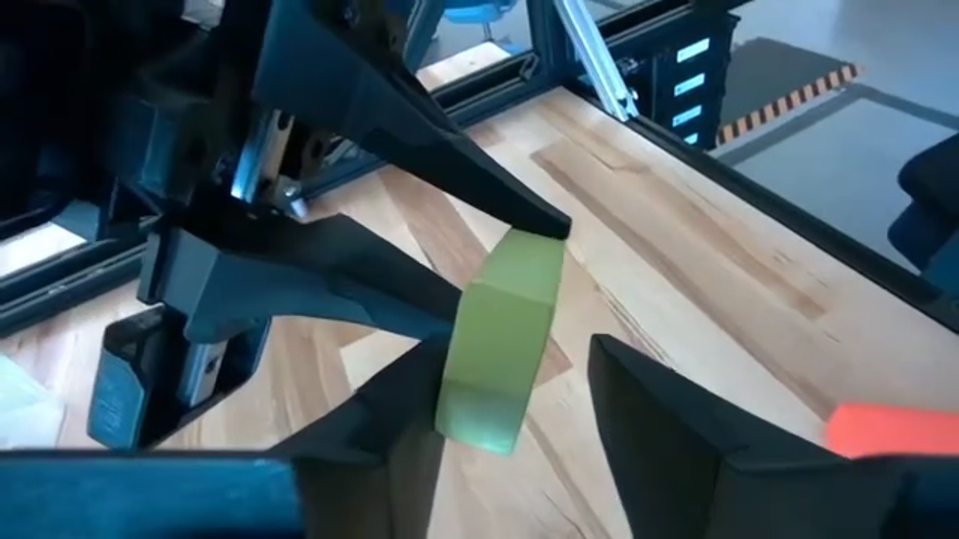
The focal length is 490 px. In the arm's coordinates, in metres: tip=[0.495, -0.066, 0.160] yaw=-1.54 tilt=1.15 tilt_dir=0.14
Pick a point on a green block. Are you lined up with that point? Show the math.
Green block: at (507, 304)
Where the gripper would land if lowered straight down: (527, 358)
Gap right in the image ≈ 0.000 m
Gap up in the image ≈ -0.004 m
Image right, in the arm's axes = (cos(yaw), sin(yaw)) = (cos(-1.54), sin(-1.54)) = (0.031, -1.000)
Image up, in the arm's axes = (-sin(yaw), cos(yaw)) = (1.000, 0.031)
Move = gap right · image right + gap up · image up = 0.000 · (0.031, -1.000) + (-0.004) · (1.000, 0.031) = (-0.004, 0.000) m
New position = tip + move = (0.495, -0.066) + (-0.004, 0.000) = (0.491, -0.066) m
Length of the move = √((-0.004)² + 0.000²) = 0.004 m
Lined up (within 0.02 m)? 0.004 < 0.02, so yes
